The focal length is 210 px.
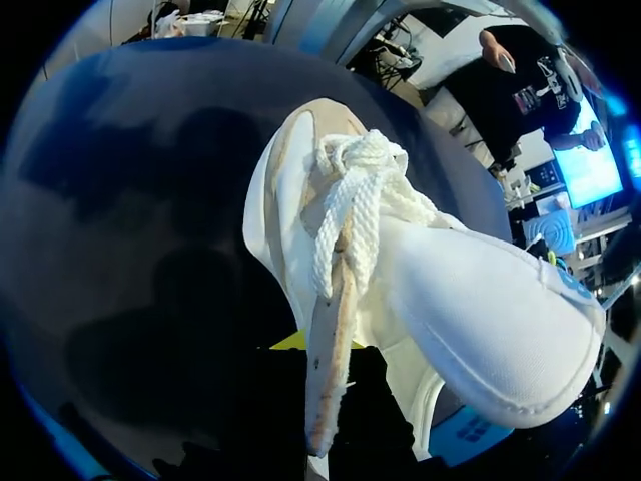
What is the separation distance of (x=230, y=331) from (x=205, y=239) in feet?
0.255

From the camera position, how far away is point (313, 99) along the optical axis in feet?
0.798

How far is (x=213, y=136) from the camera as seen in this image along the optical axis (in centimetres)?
17.7

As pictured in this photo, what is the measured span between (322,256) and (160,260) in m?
0.142

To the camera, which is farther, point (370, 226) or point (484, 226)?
point (484, 226)

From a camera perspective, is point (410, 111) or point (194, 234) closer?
point (194, 234)

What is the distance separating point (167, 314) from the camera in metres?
0.132

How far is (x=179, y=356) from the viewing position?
0.128 metres

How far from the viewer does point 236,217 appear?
173mm

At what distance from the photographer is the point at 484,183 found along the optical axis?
1.525 ft

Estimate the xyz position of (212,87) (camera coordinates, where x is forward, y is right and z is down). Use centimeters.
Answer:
(18.4, -13.2, -19.7)

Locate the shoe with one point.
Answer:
[430,280]

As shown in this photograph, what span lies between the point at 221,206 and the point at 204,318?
95 mm

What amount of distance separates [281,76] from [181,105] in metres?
0.149

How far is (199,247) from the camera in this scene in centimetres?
15.5

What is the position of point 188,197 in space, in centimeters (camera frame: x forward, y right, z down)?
(15.8, -11.4, -4.2)

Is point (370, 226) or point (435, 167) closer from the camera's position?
point (370, 226)

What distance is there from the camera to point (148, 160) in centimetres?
14.4
